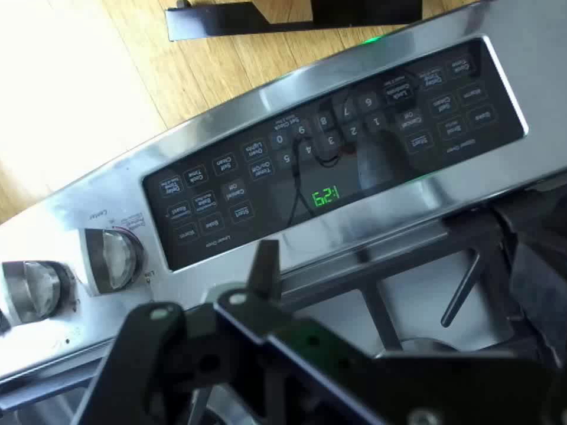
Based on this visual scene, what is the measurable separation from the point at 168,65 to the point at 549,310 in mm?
1260

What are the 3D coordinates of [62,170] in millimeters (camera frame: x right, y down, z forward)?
(-649, -125, 1329)

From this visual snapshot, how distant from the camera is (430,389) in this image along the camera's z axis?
0.09 metres

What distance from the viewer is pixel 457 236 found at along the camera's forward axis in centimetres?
31.6

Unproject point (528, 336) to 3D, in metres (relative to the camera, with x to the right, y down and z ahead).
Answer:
(0.194, 0.098, 0.331)

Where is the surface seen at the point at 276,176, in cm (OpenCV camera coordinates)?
(-0.5, -2.9, 35.2)

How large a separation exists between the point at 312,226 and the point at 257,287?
0.729ft

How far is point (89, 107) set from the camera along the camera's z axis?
128.1 cm

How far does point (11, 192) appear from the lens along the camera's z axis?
4.496 ft

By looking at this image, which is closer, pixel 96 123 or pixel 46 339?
pixel 46 339

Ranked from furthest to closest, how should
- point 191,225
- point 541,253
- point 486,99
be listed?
1. point 191,225
2. point 486,99
3. point 541,253

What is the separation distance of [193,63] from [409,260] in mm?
1072

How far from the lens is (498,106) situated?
12.42 inches

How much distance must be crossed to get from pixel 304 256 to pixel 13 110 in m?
1.29

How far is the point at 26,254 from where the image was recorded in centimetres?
40.0

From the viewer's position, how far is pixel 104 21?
48.91 inches

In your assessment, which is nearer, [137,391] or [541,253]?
[137,391]

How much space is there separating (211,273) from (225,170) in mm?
87

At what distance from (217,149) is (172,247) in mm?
92

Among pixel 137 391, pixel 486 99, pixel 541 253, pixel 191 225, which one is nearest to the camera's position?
pixel 137 391

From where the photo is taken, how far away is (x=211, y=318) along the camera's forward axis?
11.9 cm

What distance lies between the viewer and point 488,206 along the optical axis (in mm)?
321

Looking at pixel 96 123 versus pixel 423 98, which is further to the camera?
pixel 96 123
